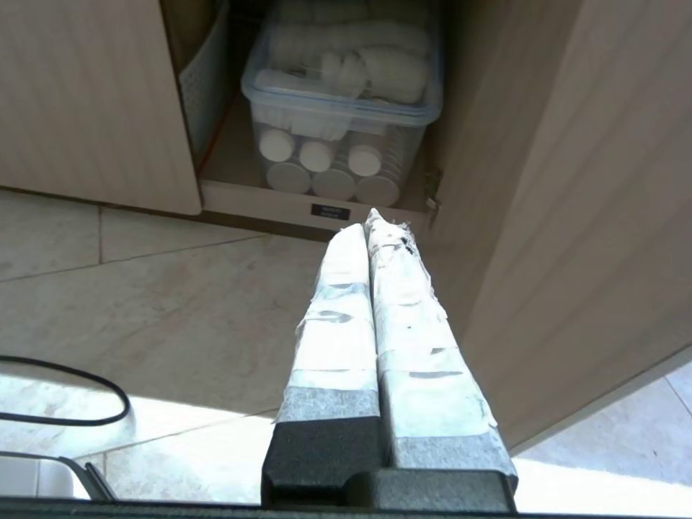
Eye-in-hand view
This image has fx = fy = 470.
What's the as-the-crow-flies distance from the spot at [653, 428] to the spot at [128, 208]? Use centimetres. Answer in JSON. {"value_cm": 103.8}
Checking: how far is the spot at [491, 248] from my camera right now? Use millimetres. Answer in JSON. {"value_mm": 529}
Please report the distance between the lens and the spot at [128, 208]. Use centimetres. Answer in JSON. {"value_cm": 91.9}
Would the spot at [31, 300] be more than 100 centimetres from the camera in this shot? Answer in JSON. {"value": false}
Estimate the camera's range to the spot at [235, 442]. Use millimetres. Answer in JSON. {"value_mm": 683}
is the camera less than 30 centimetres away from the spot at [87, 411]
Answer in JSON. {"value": false}
